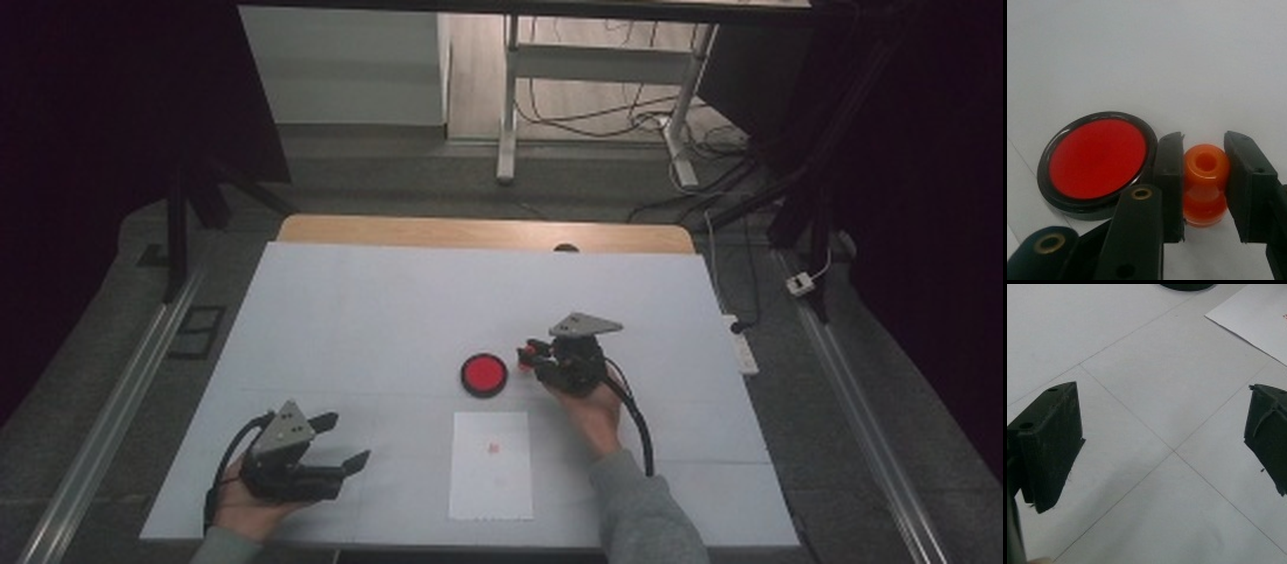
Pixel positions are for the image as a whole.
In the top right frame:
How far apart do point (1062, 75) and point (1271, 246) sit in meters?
0.213

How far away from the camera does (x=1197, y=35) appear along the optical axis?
237mm

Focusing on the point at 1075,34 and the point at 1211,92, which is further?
the point at 1075,34

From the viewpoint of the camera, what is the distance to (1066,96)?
0.211 m

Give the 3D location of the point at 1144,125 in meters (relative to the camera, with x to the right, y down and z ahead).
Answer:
(-0.001, -0.009, 0.155)

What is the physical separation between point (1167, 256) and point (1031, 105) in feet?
0.516

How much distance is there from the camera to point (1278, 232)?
6.6 centimetres

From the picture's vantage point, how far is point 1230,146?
9.1cm

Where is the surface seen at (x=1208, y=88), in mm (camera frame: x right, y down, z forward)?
(46, -39, 186)

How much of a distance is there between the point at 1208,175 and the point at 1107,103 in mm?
126

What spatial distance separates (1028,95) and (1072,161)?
10.1cm

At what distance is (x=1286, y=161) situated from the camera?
0.442 ft

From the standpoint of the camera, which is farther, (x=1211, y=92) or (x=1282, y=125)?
(x=1211, y=92)

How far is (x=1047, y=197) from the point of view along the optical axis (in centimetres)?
13.8

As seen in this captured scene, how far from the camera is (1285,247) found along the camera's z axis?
62 mm

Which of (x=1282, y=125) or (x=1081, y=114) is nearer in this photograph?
(x=1282, y=125)

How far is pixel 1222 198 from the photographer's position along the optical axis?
0.093m
